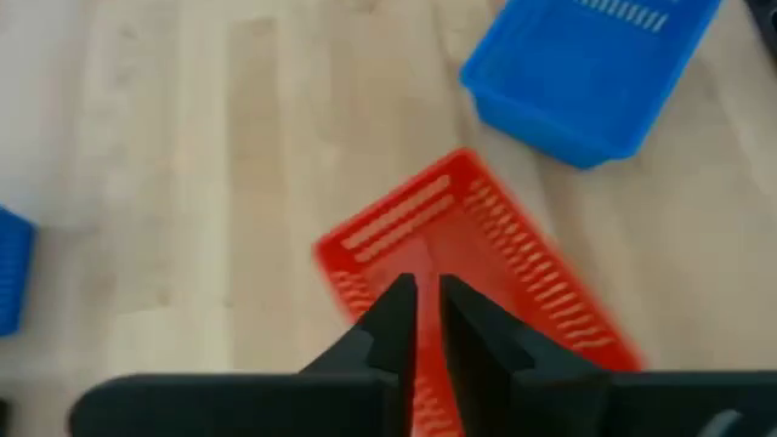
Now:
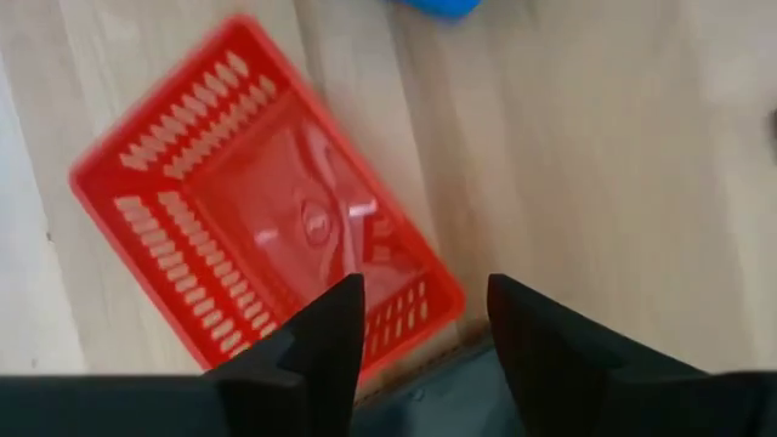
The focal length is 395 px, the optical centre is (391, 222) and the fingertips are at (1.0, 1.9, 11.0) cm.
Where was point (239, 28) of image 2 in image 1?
[460, 157]
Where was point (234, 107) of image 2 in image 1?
[426, 210]
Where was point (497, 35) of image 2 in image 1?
[616, 181]
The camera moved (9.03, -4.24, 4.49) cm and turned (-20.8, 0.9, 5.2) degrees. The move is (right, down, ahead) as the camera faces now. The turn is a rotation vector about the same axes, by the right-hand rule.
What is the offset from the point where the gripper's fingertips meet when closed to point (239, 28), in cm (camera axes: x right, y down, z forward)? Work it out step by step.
Same point in image 1: (460, 157)
Lens distortion: small
Corrected for the turn = (460, 157) rotated by (20.8, -0.9, -5.2) degrees = (449, -14)
Parallax in x = 449 - 239 = 210 px
Pixels from centre = 449 - 391 = 58 px
Depth = (focal length × move right - pixels from centre × move ahead) / parallax = (395 × 9.03 - 58 × 4.49) / 210 = (3566.85 - 260.42) / 210 = 3306.43 / 210 = 15.7 cm
Right of the camera = (x - centre x) × depth / focal length = (239 - 391) × 15.7 / 395 = -6.0 cm
Down from the camera = (y - centre y) × depth / focal length = (28 - 222) × 15.7 / 395 = -7.7 cm
From the fingertips = (right, down, depth) - fingertips = (-6.0, -7.7, 15.7) - (1.0, 1.9, 11.0) = (-7.0, -9.6, 4.7) cm
Would closing now pinch that exact spot? no
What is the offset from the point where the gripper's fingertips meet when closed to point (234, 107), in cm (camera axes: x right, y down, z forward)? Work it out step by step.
Same point in image 1: (426, 210)
Lens distortion: small
Corrected for the turn = (426, 210) rotated by (20.8, -0.9, -5.2) degrees = (414, 55)
Parallax in x = 414 - 234 = 180 px
Pixels from centre = 414 - 391 = 23 px
Depth = (focal length × move right - pixels from centre × move ahead) / parallax = (395 × 9.03 - 23 × 4.49) / 180 = (3566.85 - 103.27) / 180 = 3463.58 / 180 = 19.2 cm
Right of the camera = (x - centre x) × depth / focal length = (234 - 391) × 19.2 / 395 = -7.6 cm
Down from the camera = (y - centre y) × depth / focal length = (107 - 222) × 19.2 / 395 = -5.6 cm
From the fingertips = (right, down, depth) - fingertips = (-7.6, -5.6, 19.2) - (1.0, 1.9, 11.0) = (-8.6, -7.5, 8.2) cm
Would closing now pinch that exact spot? no
